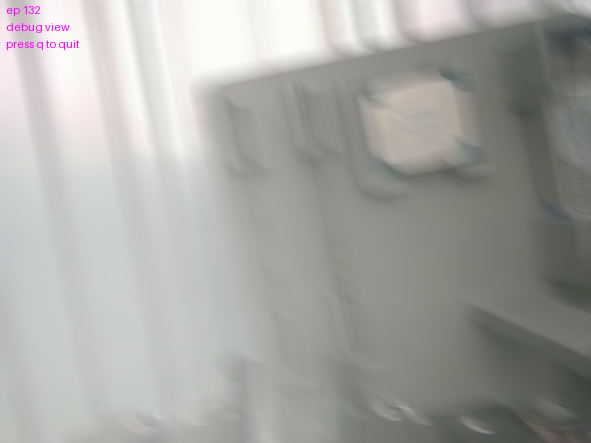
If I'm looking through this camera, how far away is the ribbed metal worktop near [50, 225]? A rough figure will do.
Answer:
Around 10 inches.
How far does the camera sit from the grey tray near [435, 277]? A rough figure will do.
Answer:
Around 11 inches.
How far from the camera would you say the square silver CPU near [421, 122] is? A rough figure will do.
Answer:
Around 10 inches.
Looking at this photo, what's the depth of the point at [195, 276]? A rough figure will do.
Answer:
Around 11 inches.
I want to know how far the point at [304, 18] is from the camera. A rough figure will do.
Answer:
Around 11 inches.
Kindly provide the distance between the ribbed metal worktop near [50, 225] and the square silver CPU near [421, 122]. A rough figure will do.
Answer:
Around 8 inches.
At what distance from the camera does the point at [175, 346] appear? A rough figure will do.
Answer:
Around 11 inches.
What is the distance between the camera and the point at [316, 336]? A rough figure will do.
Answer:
Around 10 inches.
